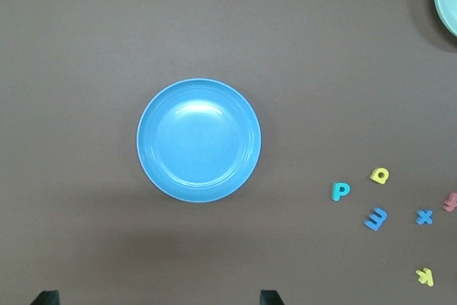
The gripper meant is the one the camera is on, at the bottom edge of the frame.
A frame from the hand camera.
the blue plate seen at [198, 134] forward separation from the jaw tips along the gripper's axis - 402 mm.
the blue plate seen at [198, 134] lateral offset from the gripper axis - 36 mm to the right.
